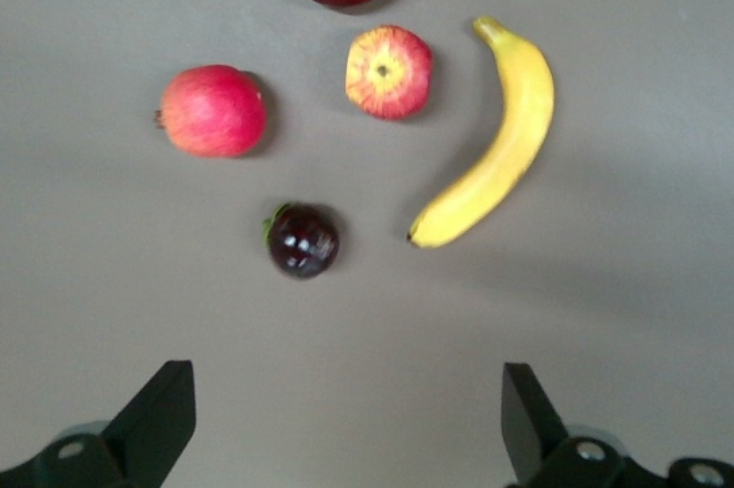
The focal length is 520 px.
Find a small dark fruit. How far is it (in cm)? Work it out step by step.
Location: (302, 240)
Endpoints: (275, 213), (328, 266)
Apparent span = √((328 − 275)² + (266 − 213)²) = 75 px
Real span ≈ 6.2 cm
Depth = focal length × real span / apparent span = 520 × 6.2 / 75 = 43.0 cm
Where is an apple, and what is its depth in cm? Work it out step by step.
Location: (390, 62)
Endpoints: (388, 24), (388, 119)
Apparent span = 119 − 24 = 95 px
Real span ≈ 6.7 cm
Depth = focal length × real span / apparent span = 520 × 6.7 / 95 = 36.7 cm
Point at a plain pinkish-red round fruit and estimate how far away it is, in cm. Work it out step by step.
Location: (212, 109)
Endpoints: (158, 111), (265, 111)
Apparent span = 265 − 158 = 107 px
Real span ≈ 8.0 cm
Depth = focal length × real span / apparent span = 520 × 8.0 / 107 = 38.9 cm
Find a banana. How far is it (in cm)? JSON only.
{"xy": [486, 184], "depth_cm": 41.0}
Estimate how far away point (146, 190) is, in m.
0.476
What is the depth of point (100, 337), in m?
0.506
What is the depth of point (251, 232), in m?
0.474
